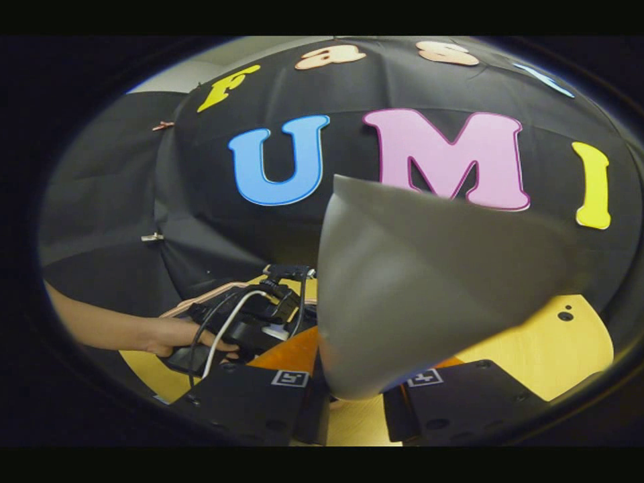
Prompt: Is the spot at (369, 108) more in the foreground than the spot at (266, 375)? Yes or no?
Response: no

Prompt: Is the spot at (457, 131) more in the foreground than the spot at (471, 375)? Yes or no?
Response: no

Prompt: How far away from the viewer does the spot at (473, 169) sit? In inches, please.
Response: 12.3 inches

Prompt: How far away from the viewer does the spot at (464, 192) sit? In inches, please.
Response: 13.6 inches

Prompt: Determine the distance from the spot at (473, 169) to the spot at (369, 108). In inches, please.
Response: 11.2 inches

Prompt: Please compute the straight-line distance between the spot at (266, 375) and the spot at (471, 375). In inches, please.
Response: 3.5 inches

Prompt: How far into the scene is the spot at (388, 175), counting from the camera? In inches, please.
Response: 16.3 inches

